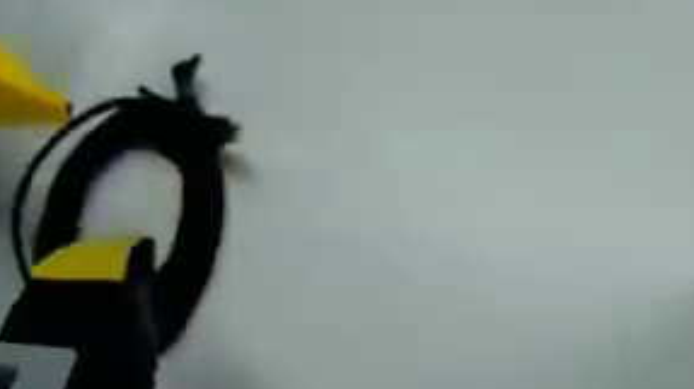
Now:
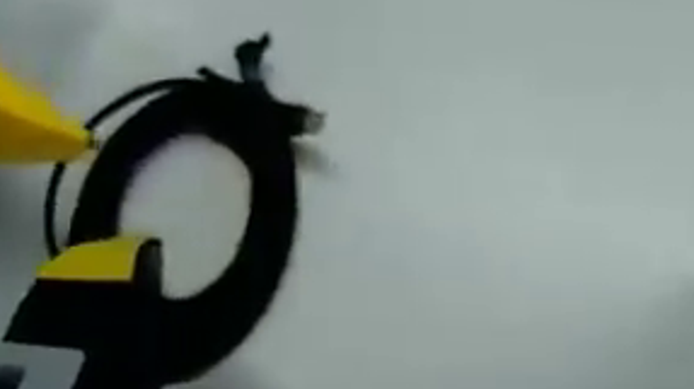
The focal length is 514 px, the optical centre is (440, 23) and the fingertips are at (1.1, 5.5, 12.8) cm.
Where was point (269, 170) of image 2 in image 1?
[198, 179]
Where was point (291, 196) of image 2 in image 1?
[220, 202]
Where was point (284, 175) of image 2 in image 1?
[213, 183]
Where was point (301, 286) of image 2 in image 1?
[228, 284]
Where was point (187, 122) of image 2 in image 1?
[134, 138]
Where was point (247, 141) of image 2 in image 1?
[182, 153]
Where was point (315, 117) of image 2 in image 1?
[231, 127]
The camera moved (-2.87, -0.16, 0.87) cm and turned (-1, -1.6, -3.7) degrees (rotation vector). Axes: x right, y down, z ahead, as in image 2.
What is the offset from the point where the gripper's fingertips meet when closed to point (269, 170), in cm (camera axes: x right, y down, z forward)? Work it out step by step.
Match in image 1: (198, 179)
Lens distortion: too large to triangulate
Estimated depth: about 16.1 cm
Right of the camera: about -5.8 cm
Down from the camera: about 4.9 cm
From the fingertips = (right, down, depth) - fingertips = (-5.8, 4.9, 16.1) - (1.1, 5.5, 12.8) = (-6.9, -0.6, 3.3) cm
Between the fingers? no
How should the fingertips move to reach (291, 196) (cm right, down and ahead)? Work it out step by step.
Match in image 1: (220, 202)
Lens distortion: too large to triangulate
Estimated depth: about 15.6 cm
Right of the camera: about -4.9 cm
Down from the camera: about 5.7 cm
From the fingertips = (right, down, depth) - fingertips = (-4.9, 5.7, 15.6) - (1.1, 5.5, 12.8) = (-6.0, 0.2, 2.8) cm
Between the fingers? no
